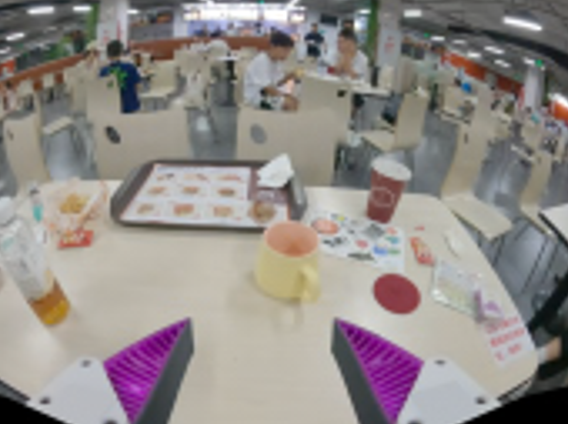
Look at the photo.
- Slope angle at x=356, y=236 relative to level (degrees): 1 deg
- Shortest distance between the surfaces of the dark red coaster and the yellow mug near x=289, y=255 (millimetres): 113 millimetres
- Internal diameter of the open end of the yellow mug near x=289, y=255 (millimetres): 79 millimetres
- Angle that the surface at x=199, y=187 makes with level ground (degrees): 1 deg
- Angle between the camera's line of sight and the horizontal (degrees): 34 deg
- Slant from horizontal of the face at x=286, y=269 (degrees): 86 deg
